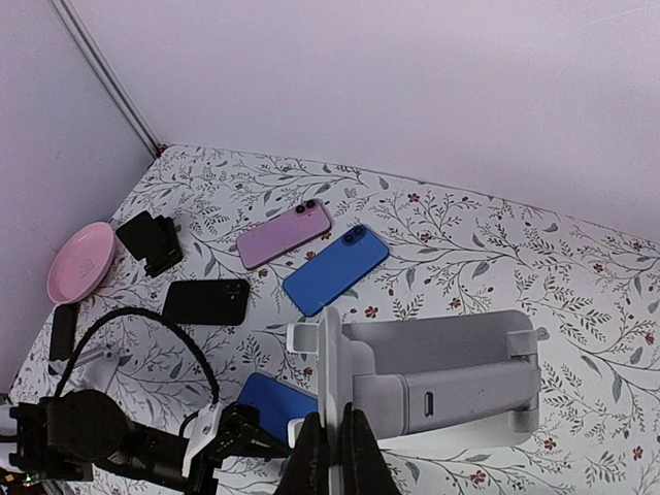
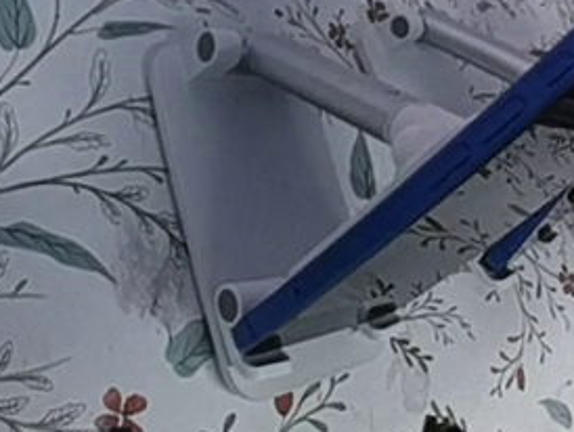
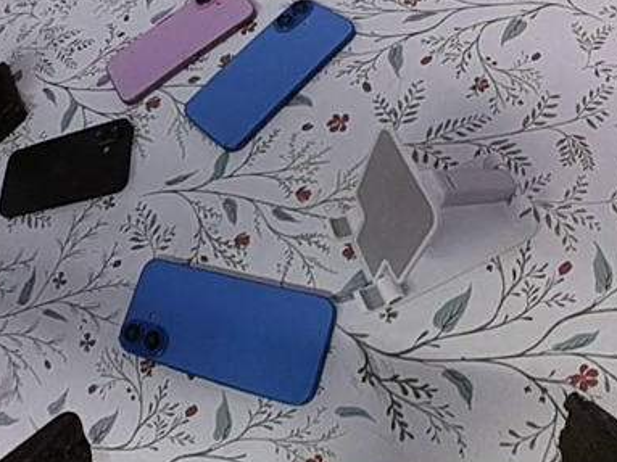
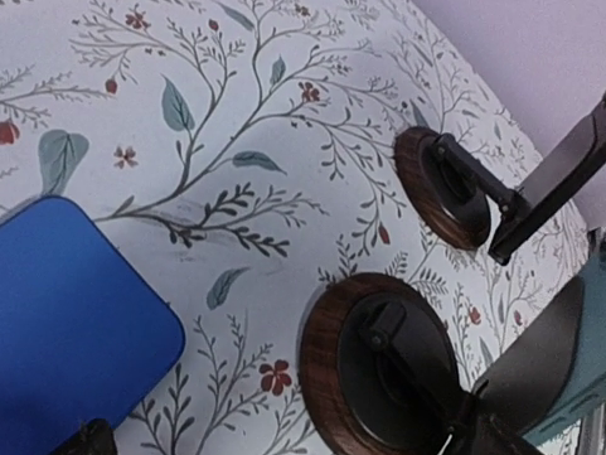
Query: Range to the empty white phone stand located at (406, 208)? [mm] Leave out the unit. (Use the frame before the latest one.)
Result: 270
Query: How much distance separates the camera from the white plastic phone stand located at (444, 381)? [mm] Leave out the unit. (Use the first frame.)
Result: 117
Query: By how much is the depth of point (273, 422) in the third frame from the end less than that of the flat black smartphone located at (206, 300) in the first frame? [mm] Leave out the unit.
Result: 290
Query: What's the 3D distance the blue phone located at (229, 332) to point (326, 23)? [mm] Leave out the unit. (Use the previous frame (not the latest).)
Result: 258
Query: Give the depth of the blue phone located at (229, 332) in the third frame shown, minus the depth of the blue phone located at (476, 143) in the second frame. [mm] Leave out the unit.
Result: 224
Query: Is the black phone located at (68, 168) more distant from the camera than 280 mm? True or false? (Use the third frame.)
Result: true
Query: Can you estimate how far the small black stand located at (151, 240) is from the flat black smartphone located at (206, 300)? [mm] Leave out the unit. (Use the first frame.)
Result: 143
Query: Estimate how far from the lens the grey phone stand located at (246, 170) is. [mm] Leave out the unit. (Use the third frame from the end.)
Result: 225
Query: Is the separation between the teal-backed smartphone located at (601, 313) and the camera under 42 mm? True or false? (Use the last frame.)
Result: false
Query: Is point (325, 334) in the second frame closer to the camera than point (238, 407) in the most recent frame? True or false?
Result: false
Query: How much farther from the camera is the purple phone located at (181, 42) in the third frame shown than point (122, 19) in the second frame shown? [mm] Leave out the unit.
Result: 253
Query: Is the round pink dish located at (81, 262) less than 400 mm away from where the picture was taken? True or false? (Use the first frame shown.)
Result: false
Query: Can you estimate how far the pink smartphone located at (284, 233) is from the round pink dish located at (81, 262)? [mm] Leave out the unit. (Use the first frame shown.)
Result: 465
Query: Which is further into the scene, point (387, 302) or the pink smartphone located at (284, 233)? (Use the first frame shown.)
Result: pink smartphone located at (284, 233)
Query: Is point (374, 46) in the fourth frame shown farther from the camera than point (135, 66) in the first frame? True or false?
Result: false
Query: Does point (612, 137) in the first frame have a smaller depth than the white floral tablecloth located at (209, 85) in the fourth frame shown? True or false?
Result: false
